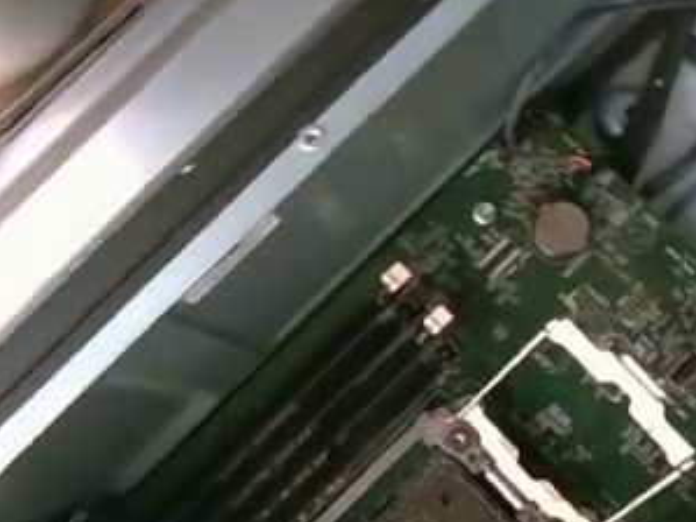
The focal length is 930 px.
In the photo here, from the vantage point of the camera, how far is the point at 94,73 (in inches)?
15.21

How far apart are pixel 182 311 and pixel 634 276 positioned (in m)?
0.169

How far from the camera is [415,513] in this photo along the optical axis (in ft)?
1.030

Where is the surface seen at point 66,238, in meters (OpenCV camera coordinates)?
(-0.109, -0.008, 0.376)

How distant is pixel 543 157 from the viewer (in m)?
0.335

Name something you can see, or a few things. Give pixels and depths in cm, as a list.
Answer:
- cpu cover (594,404): 31.7 cm

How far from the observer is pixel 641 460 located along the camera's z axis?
12.27 inches

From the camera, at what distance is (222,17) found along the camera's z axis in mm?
384

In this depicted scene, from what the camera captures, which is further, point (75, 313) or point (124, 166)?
point (124, 166)

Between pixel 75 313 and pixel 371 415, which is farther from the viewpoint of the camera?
pixel 371 415

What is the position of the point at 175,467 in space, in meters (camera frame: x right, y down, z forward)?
(-0.061, 0.074, 0.331)

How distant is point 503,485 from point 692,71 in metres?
0.175

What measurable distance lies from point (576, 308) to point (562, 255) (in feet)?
0.065

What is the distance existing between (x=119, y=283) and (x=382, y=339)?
0.497 ft

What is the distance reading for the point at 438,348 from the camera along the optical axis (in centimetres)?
32.0

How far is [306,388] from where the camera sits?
32.9 cm

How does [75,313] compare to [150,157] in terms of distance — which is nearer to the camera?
[75,313]

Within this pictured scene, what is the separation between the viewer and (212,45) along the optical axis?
1.254ft
